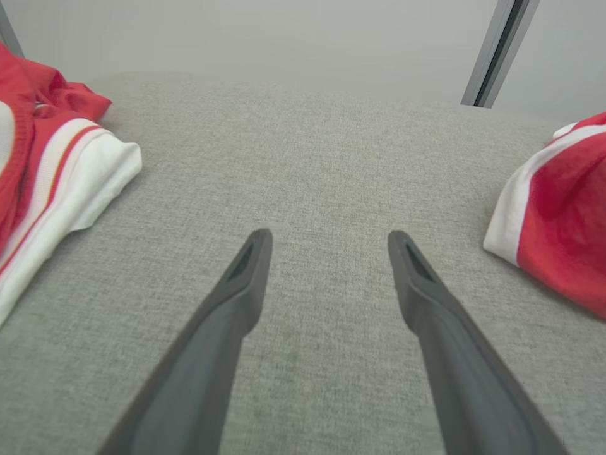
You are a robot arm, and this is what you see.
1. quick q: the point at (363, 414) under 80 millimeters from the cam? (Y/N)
N
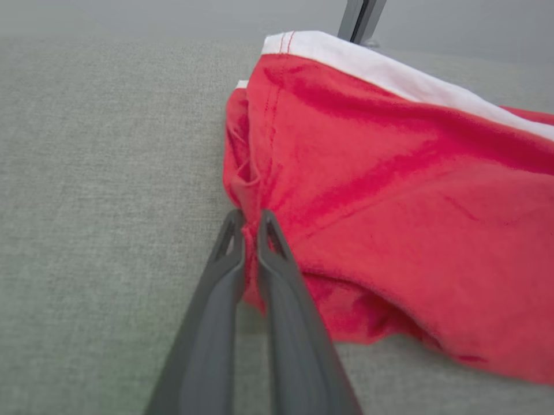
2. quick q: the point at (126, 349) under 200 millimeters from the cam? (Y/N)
Y
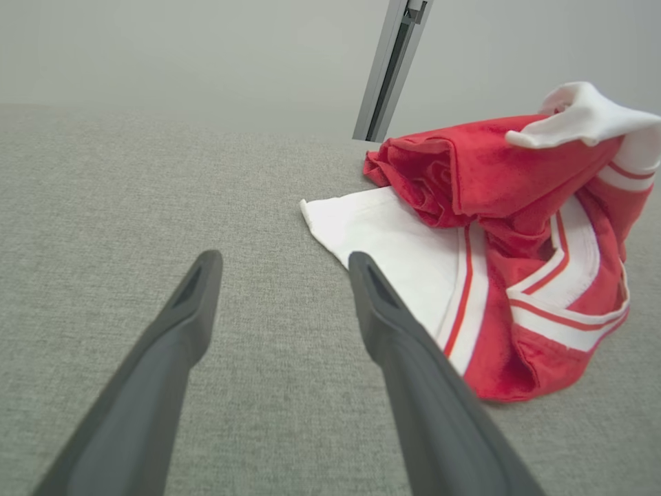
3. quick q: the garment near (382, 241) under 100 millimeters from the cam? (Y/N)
N
